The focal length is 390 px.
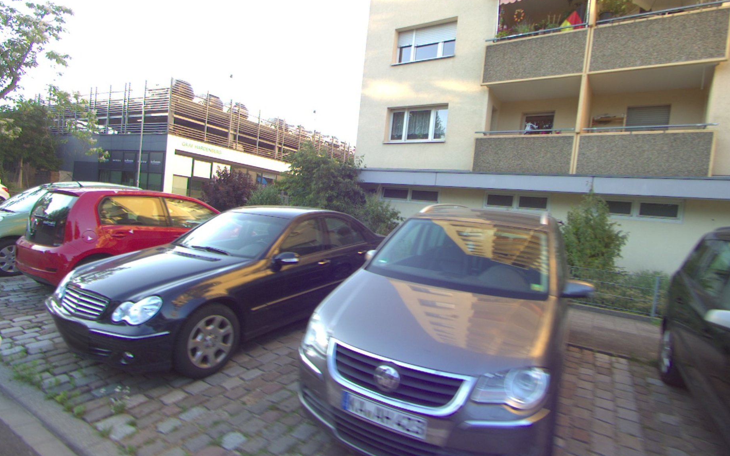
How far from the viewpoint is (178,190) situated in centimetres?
4904

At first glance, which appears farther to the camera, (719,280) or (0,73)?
(0,73)

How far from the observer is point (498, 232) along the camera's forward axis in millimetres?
3444

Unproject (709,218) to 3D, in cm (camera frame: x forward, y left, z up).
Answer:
(937, -830, 23)

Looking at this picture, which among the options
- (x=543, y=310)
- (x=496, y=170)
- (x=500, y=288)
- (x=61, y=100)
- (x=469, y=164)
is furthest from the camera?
(x=61, y=100)

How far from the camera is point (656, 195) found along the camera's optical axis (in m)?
9.35

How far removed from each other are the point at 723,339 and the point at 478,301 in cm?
159

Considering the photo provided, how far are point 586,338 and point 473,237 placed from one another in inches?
115

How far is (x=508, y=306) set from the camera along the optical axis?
2557 mm

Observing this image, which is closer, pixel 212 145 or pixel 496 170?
pixel 496 170

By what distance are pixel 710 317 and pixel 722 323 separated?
507mm

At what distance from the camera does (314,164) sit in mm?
14125

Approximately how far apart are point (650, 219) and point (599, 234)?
3.19m

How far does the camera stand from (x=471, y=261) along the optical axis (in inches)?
160

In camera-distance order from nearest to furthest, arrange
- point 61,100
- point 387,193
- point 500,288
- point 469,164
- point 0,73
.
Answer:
1. point 500,288
2. point 469,164
3. point 387,193
4. point 0,73
5. point 61,100

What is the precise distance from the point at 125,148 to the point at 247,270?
3407 centimetres

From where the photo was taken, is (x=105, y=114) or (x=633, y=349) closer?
(x=633, y=349)

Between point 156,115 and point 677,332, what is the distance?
39790 mm

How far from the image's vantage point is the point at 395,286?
2925mm

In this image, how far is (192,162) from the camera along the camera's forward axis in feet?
102

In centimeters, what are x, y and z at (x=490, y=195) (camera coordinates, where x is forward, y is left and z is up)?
(1244, -400, 98)

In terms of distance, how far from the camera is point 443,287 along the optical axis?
2.89 m

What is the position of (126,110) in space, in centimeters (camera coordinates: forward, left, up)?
(3398, 2031, 959)
